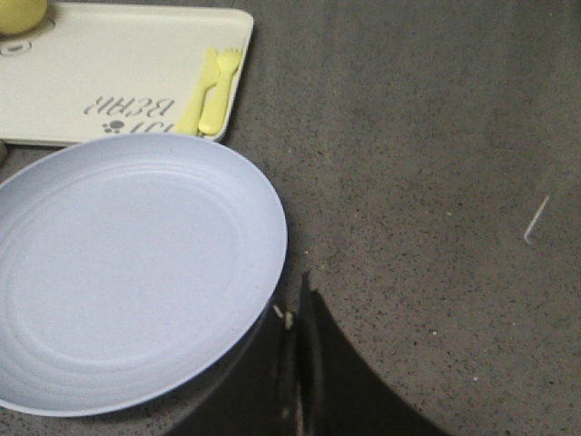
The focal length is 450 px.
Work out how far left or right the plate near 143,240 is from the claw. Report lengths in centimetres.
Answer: 11.2 cm to the left.
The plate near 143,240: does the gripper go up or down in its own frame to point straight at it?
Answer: It's down.
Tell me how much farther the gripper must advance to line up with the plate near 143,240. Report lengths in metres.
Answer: About 0.207 m along the axis.
